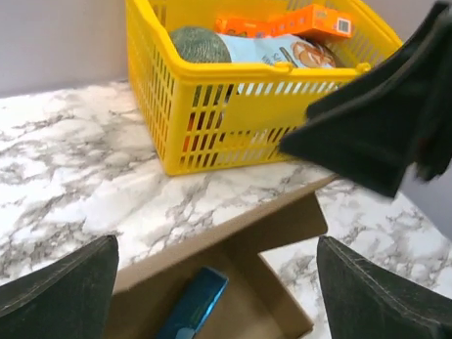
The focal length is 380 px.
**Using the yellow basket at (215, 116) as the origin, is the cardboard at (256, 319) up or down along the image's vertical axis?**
down

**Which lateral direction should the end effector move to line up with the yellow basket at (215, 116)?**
left

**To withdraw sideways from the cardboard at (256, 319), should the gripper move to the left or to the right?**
left

